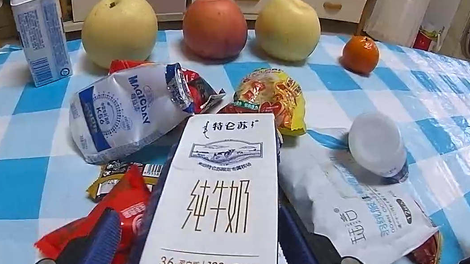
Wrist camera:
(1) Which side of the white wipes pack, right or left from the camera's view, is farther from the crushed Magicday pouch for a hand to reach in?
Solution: Right
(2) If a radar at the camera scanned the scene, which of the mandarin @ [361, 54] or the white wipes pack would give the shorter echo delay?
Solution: The white wipes pack
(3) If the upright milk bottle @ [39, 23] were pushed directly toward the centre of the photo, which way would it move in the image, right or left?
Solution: Right
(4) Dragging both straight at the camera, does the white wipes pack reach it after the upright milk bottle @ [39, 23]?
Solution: No
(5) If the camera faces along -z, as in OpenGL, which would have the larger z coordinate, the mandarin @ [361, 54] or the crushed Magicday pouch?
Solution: The crushed Magicday pouch
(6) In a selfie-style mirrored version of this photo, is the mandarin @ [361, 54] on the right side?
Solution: No
